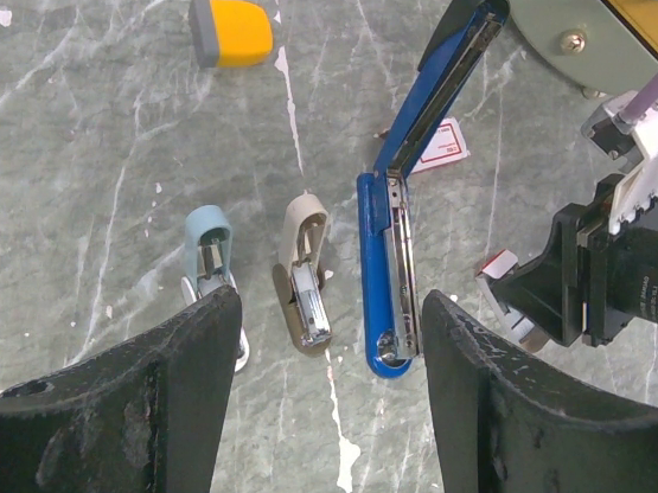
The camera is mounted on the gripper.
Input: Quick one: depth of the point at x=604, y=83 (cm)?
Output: 47.6 centimetres
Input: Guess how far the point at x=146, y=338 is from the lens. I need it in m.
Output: 0.103 metres
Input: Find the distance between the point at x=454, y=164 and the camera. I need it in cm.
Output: 43.9 centimetres
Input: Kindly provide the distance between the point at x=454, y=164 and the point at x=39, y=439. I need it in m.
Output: 0.419 metres
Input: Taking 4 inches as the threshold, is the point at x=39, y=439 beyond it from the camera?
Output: nope
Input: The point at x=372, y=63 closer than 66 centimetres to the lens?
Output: yep
